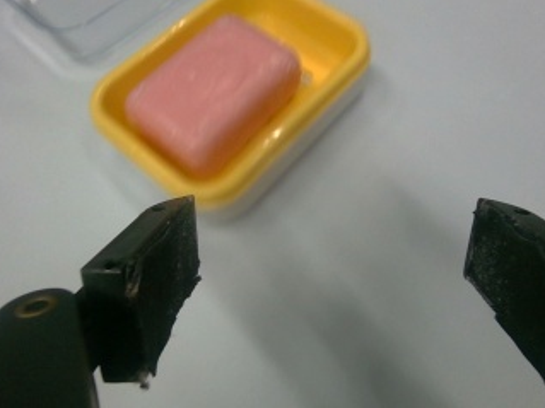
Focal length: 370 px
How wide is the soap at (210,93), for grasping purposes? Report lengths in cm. 7.7cm.
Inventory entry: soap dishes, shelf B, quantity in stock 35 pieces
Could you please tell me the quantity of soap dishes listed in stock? 35 pieces
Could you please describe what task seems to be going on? The open gripper seems to be positioned near a bar of soap in a dish, perhaps to pick it up.
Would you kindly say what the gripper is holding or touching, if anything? Nothing
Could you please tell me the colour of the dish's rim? Yellow
